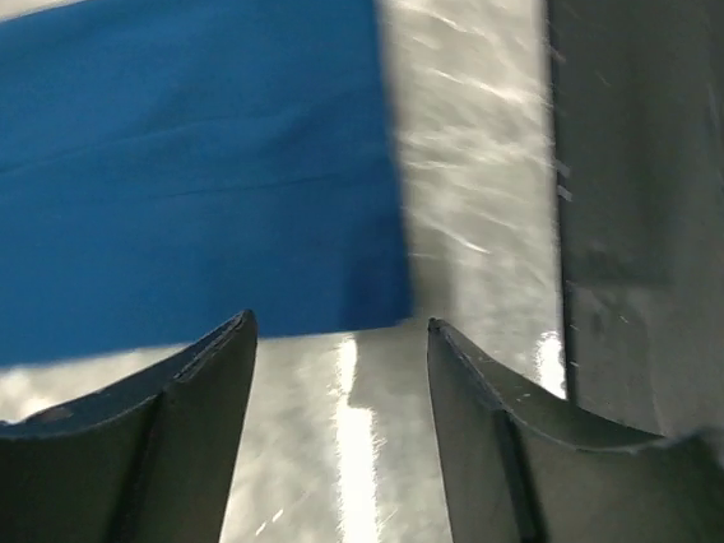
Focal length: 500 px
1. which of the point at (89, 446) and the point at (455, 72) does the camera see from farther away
The more distant is the point at (455, 72).
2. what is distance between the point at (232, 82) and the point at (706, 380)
Just about 9.9 inches.
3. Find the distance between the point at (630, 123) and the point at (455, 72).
Estimated: 3.1 inches.
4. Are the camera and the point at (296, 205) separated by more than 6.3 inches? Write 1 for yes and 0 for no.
1
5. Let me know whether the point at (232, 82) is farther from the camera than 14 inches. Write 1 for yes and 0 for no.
0
